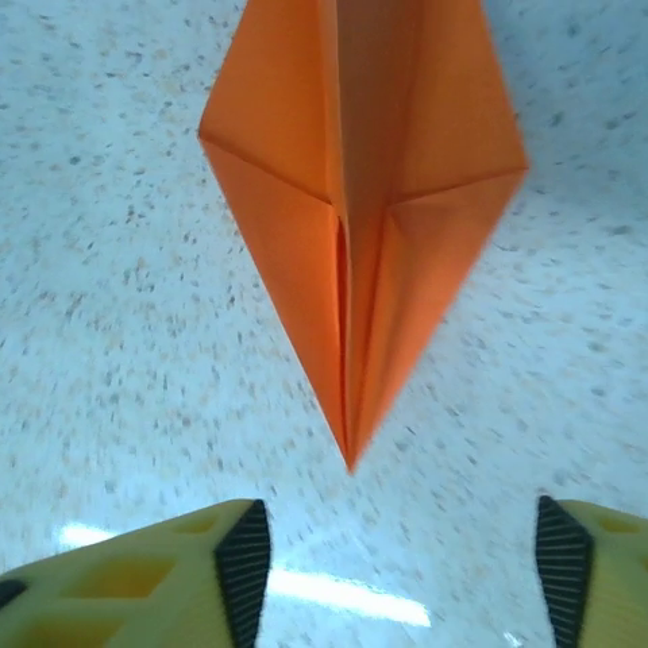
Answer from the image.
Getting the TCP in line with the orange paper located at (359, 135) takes 1.3 cm to the left and 5.4 cm up.
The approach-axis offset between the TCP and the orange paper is 10.1 cm.
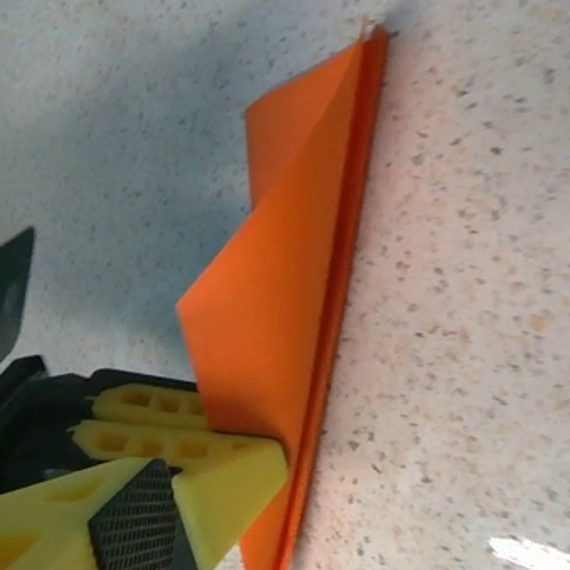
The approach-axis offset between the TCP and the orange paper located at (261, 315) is 9.5 cm.
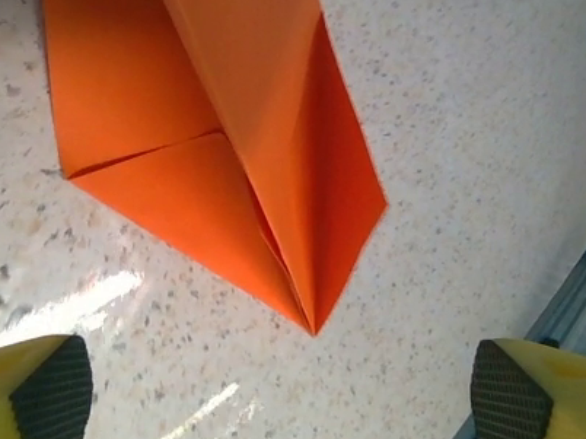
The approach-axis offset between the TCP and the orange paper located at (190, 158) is 8.4 cm.
